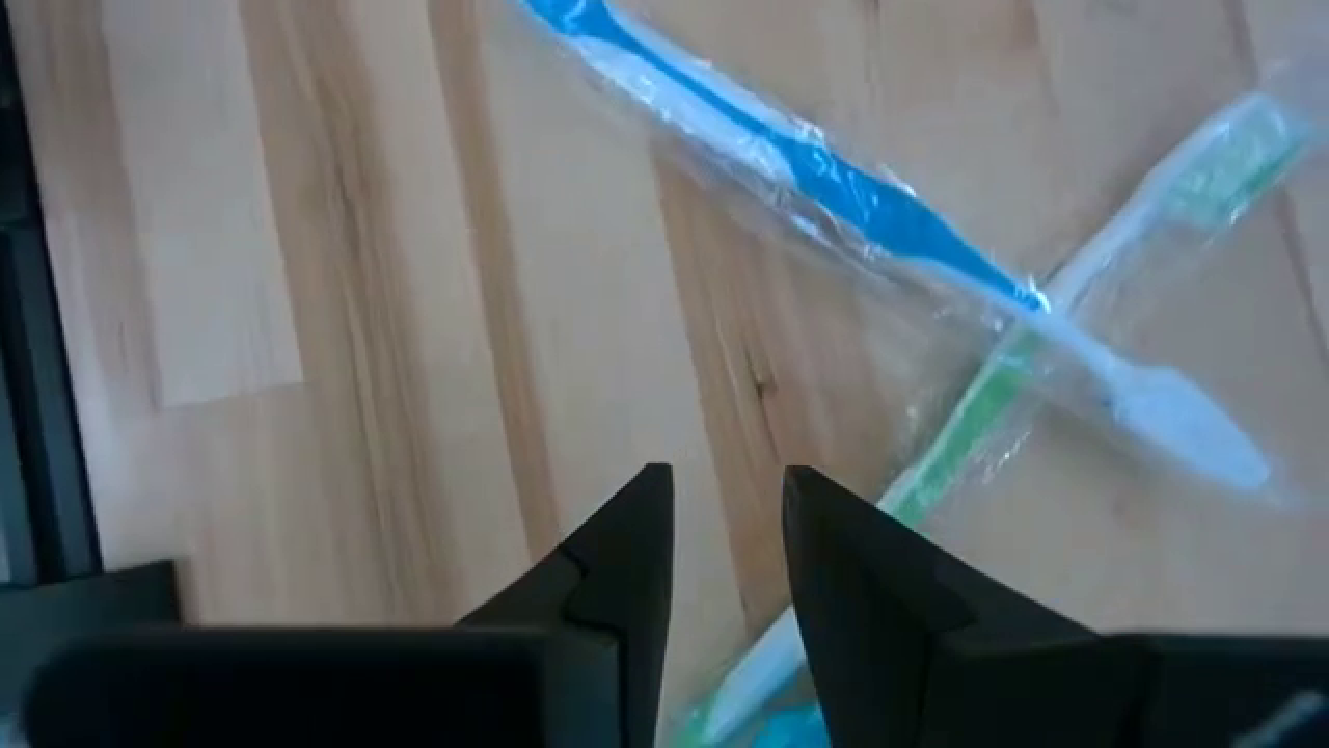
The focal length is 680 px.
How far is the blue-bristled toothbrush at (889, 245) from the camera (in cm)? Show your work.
Real span ≈ 1.8 cm
Endpoints: (872, 271), (919, 203)
Span in the image = √((919 - 872)² + (271 - 203)²) = 83 px
Distance from the camera = focal length × real span / span in the image = 680 × 1.8 / 83 = 14.7 cm
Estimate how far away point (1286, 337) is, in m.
0.143
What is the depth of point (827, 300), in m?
0.148
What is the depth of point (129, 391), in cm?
15.3
